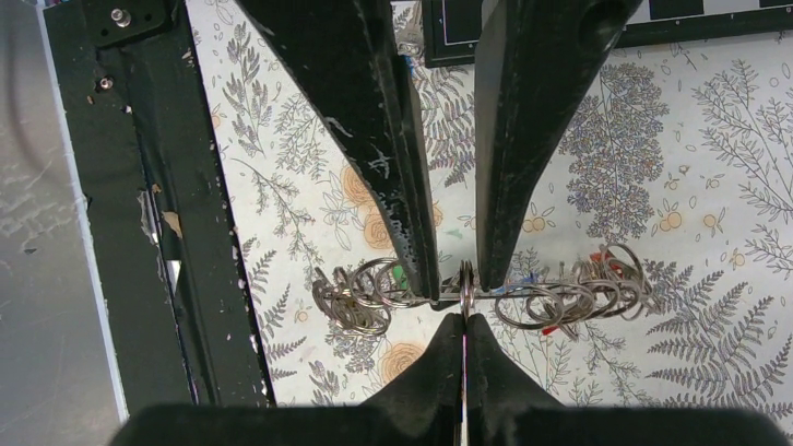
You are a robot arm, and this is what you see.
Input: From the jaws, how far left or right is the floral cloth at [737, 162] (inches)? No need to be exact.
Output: Something like 8 inches to the right.
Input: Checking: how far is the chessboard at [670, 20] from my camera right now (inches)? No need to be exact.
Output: 13 inches, roughly.
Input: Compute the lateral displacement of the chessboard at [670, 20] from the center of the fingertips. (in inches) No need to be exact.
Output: My estimate is 5 inches to the right.
